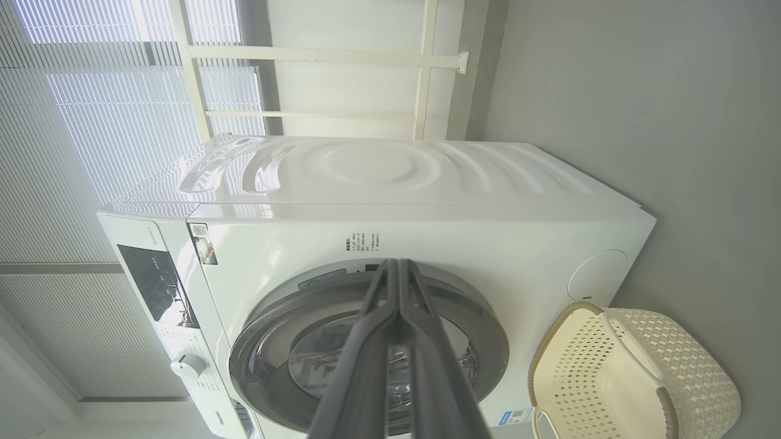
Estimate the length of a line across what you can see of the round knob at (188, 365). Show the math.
Actual span ≈ 5.3 cm
Endpoints: (176, 356), (200, 374)
Span in pixels = sqrt((200 - 176)^2 + (374 - 356)^2) = 30 px
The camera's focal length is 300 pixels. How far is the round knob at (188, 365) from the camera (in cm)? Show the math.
Distance = focal length * actual span / span in pixels = 300 * 5.3 / 30 = 53.0 cm
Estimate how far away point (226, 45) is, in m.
1.111
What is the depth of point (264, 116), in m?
1.273
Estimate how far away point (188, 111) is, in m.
1.254
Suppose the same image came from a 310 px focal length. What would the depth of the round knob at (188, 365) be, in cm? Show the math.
Distance = focal length * actual span / span in pixels = 310 * 5.3 / 30 = 54.8 cm
